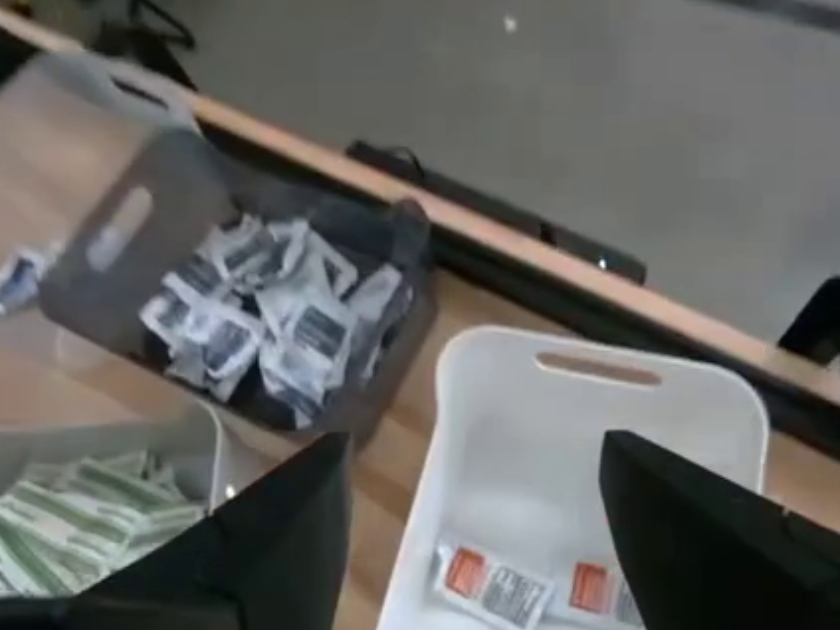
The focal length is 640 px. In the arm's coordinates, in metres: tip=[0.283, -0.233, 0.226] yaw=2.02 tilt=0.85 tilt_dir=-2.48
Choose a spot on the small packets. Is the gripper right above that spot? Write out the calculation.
Small packets: at (262, 304)
Where the gripper would land: (560, 591)
Error right in the picture ≈ -0.166 m
Error up in the picture ≈ 0.170 m
Picture right, in the arm's axes = (cos(yaw), sin(yaw)) = (cos(2.02), sin(2.02)) = (-0.434, 0.901)
Picture up, in the arm's axes = (-sin(yaw), cos(yaw)) = (-0.901, -0.434)
Move = error right · picture right + error up · picture up = -0.166 · (-0.434, 0.901) + 0.170 · (-0.901, -0.434) = (-0.081, -0.223) m
Target = tip + move = (0.283, -0.233) + (-0.081, -0.223) = (0.202, -0.456) m
Distance to move = √((-0.081)² + (-0.223)²) = 0.237 m
Lined up (within 0.02 m)? 0.237 ≥ 0.02, so no
